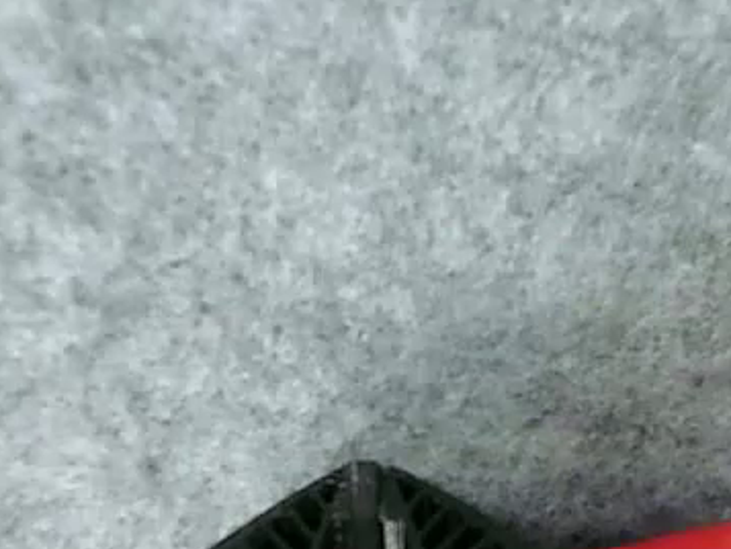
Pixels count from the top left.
the spot at pixel (510, 461) distance to camera = 11.7 centimetres
straight-line distance the spot at pixel (486, 361) to the spot at pixel (641, 382) = 2.0 centimetres
measured distance the spot at pixel (105, 414) to the spot at pixel (363, 183) = 4.2 centimetres
Distance (the spot at pixel (289, 392), the spot at pixel (299, 25)) = 4.3 centimetres
viewer distance to the spot at pixel (486, 361) = 11.4 centimetres
measured depth of the spot at pixel (641, 382) = 11.6 centimetres
the spot at pixel (363, 183) distance from viewpoint = 10.9 centimetres
